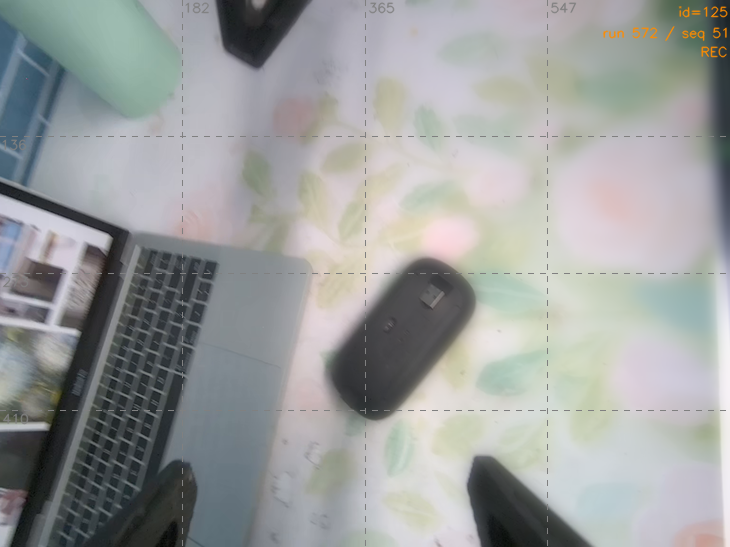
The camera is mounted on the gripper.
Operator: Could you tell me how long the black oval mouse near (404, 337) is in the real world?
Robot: It measures roughly 111 mm.
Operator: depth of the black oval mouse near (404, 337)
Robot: Estimated at 213 mm.
